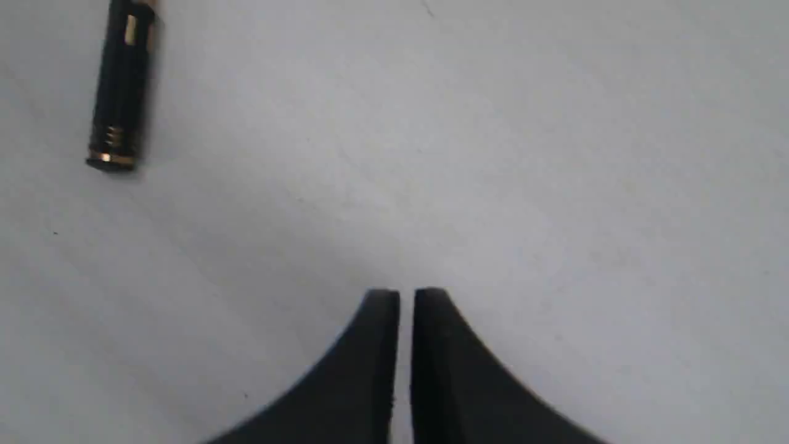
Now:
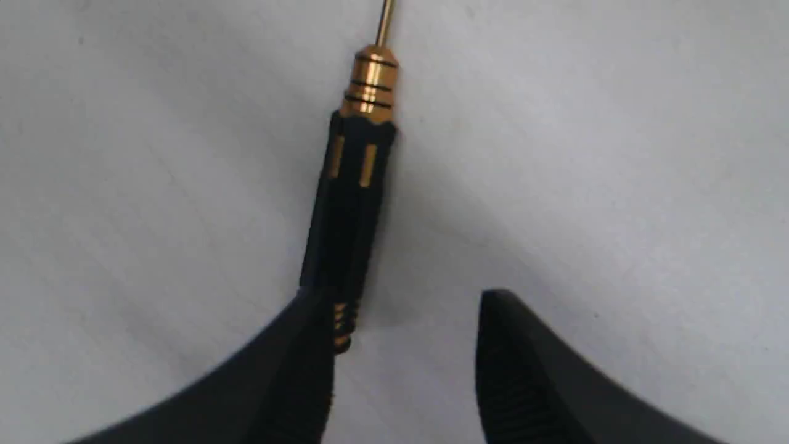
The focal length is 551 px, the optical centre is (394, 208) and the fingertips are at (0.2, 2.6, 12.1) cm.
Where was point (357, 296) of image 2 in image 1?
[133, 128]
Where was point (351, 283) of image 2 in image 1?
[128, 112]
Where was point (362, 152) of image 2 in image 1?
[126, 18]
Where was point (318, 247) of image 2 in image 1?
[108, 84]
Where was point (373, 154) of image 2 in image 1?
[134, 22]
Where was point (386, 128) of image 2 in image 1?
[144, 8]
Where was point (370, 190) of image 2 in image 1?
[134, 47]
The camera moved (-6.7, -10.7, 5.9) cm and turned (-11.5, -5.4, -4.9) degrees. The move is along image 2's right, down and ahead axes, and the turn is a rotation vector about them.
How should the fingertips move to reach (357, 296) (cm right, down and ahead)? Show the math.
Match in image 1: (133, 128)
Lens distortion: small
With the camera's turn undone = (133, 128) rotated by (11.5, 5.4, 4.9) degrees = (195, -5)
Shift in y = -5 - 296 = -301 px
Pixels from centre = -5 - 208 = -213 px
Depth = (focal length · move down - pixels from centre · move ahead) / shift = (551 · (-10.7) - (-213) · 5.9) / (-301) = (-5895.7 - (-1256.7)) / (-301) = -4639 / (-301) = 15.4 cm
Right of the camera = (x - centre x) · depth / focal length = (357 - 394) · 15.4 / 551 = -1.0 cm
Down from the camera = (y - centre y) · depth / focal length = (296 - 208) · 15.4 / 551 = 2.5 cm
From the fingertips = (right, down, depth) - fingertips = (-1.0, 2.5, 15.4) - (0.2, 2.6, 12.1) = (-1.2, -0.1, 3.3) cm
Between the fingers? no
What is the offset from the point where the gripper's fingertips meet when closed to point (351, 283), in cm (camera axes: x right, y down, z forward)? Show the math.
Match in image 1: (128, 112)
Lens distortion: small
With the camera's turn undone = (128, 112) rotated by (11.5, 5.4, 4.9) degrees = (190, -22)
Shift in y = -22 - 283 = -305 px
Pixels from centre = -22 - 208 = -230 px
Depth = (focal length · move down - pixels from centre · move ahead) / shift = (551 · (-10.7) - (-230) · 5.9) / (-305) = (-5895.7 - (-1357)) / (-305) = -4538.7 / (-305) = 14.9 cm
Right of the camera = (x - centre x) · depth / focal length = (351 - 394) · 14.9 / 551 = -1.2 cm
Down from the camera = (y - centre y) · depth / focal length = (283 - 208) · 14.9 / 551 = 2.0 cm
From the fingertips = (right, down, depth) - fingertips = (-1.2, 2.0, 14.9) - (0.2, 2.6, 12.1) = (-1.4, -0.6, 2.8) cm
Between the fingers? no
